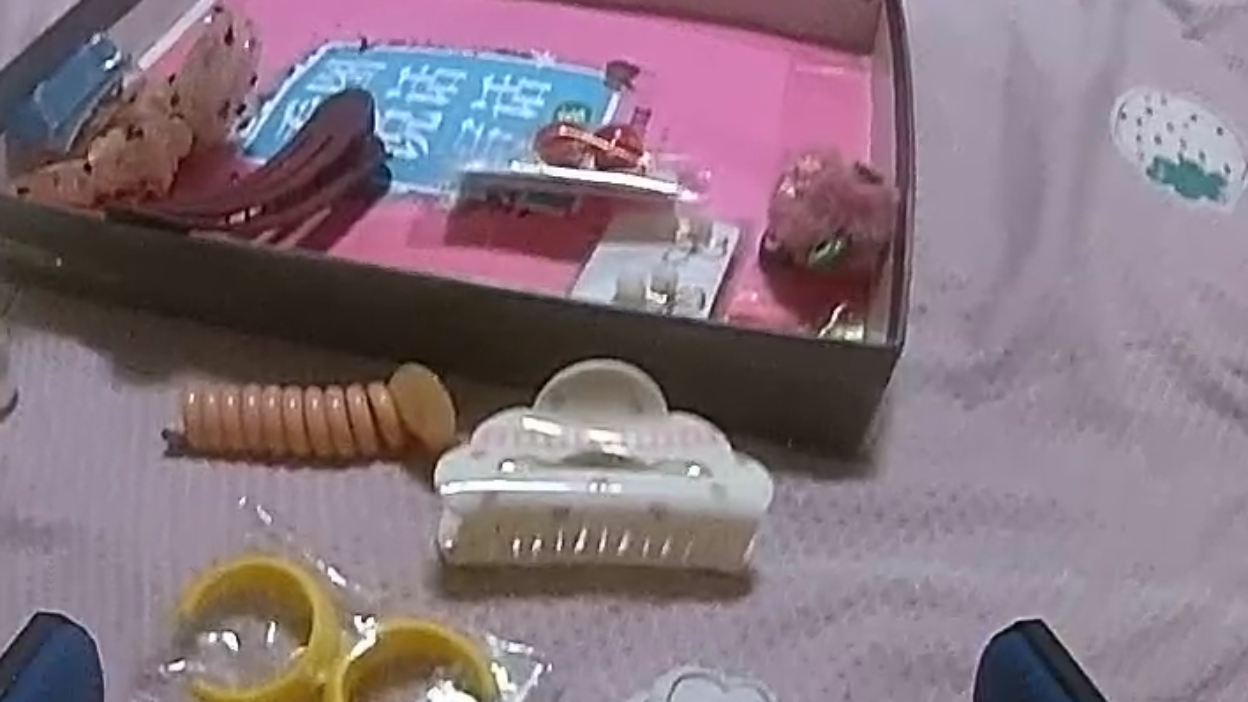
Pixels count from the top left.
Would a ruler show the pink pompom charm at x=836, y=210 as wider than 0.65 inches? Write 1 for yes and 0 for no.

1

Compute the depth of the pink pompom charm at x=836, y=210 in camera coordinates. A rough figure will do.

About 12 inches

